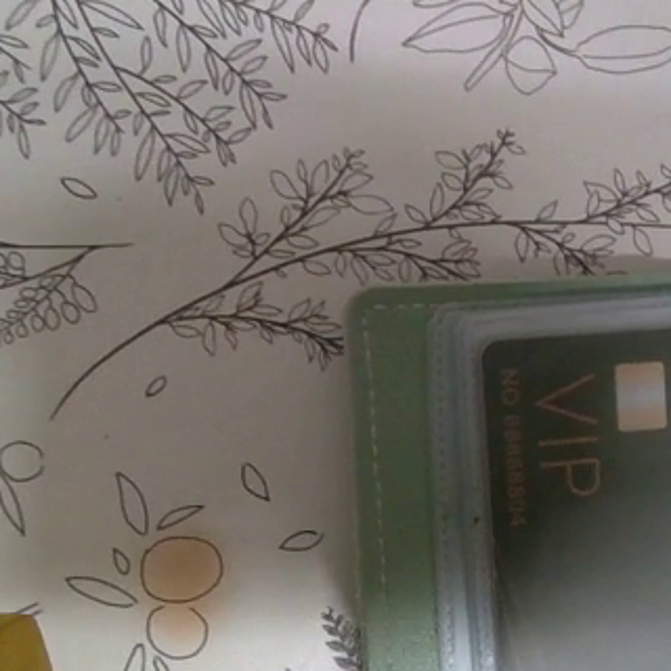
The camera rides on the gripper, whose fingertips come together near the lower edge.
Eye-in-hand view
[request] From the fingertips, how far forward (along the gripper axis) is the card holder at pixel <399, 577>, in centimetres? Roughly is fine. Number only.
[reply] 3
